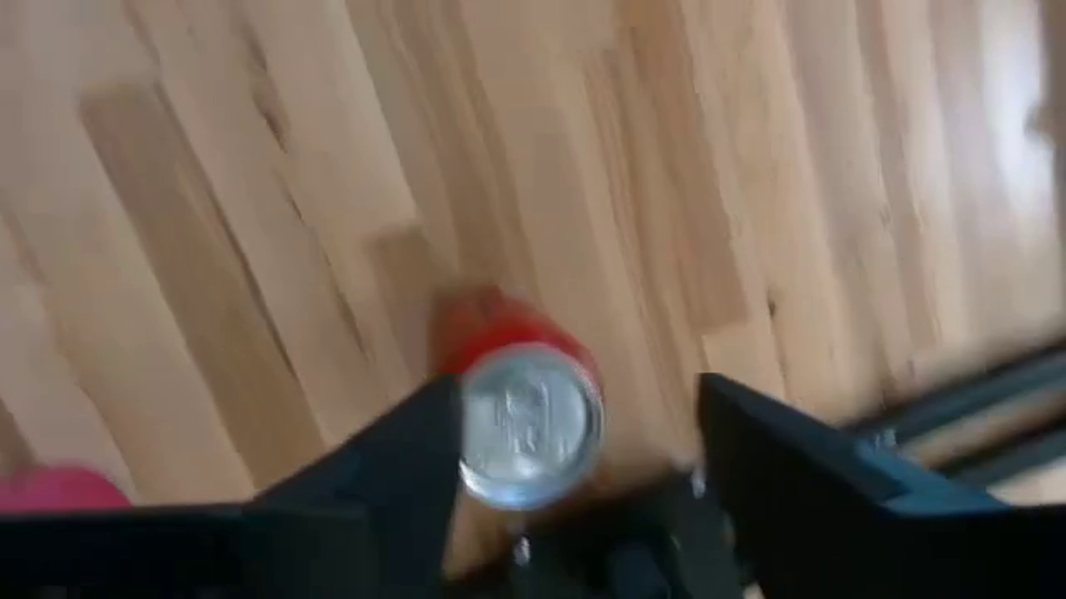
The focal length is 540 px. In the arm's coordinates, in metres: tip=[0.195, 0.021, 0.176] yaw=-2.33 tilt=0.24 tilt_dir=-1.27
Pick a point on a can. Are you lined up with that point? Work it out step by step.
Can: at (523, 366)
Going straight down, the gripper lands at: (521, 283)
Offset right in the image: about -0.009 m
Offset up in the image: about -0.013 m
Image right, in the arm's axes = (cos(yaw), sin(yaw)) = (cos(-2.33), sin(-2.33)) = (-0.688, -0.725)
Image up, in the arm's axes = (-sin(yaw), cos(yaw)) = (0.725, -0.688)
Move = offset right * image right + offset up * image up = -0.009 * (-0.688, -0.725) + (-0.013) * (0.725, -0.688) = (-0.003, 0.015) m
Target = tip + move = (0.195, 0.021) + (-0.003, 0.015) = (0.192, 0.036) m
Length of the move = sqrt((-0.003)^2 + 0.015^2) = 0.015 m
Lined up (within 0.02 m)? 0.015 < 0.02, so yes
